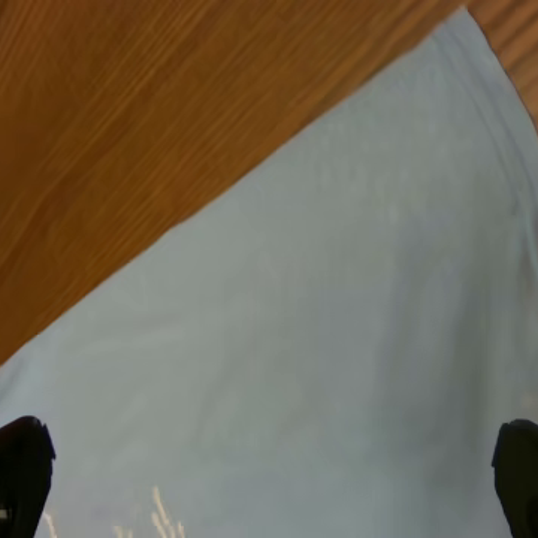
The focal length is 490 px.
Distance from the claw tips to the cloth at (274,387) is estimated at 6.3 inches.
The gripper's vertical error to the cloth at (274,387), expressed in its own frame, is 3.5 inches down.
